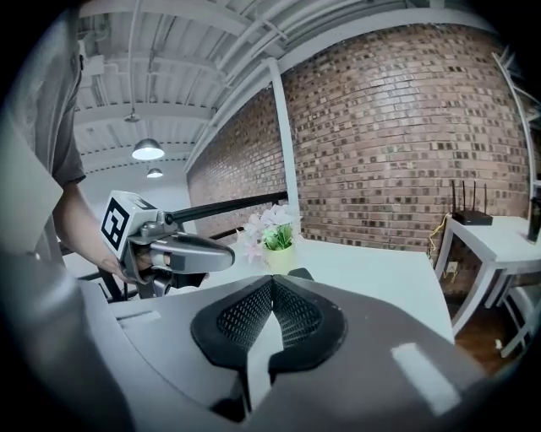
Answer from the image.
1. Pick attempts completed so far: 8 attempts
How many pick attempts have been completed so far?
8 attempts
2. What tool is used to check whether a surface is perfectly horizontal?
A spirit level
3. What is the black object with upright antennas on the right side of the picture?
It looks like a wireless router.
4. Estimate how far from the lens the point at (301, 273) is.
roughly 0.273 m
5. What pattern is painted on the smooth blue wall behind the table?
The wall behind the table isn't smooth and blue; it is made of brownish bricks.
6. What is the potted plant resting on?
The potted plant is on a white table.
